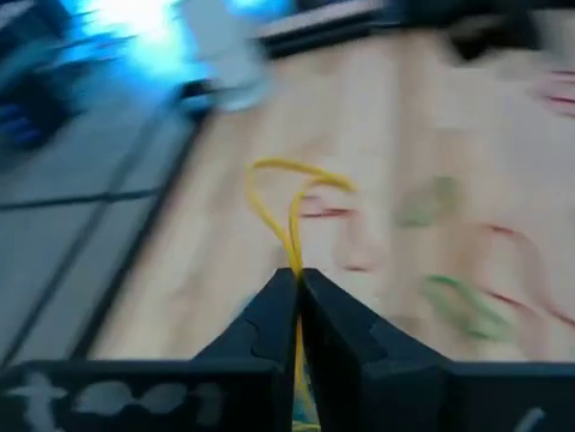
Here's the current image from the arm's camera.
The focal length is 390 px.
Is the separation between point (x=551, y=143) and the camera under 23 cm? No
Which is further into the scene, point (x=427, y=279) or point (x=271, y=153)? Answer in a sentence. Of the two, point (x=427, y=279) and point (x=271, y=153), the farther is point (x=271, y=153).
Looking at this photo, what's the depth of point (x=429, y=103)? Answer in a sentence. Looking through the camera, point (x=429, y=103) is about 53.7 cm away.
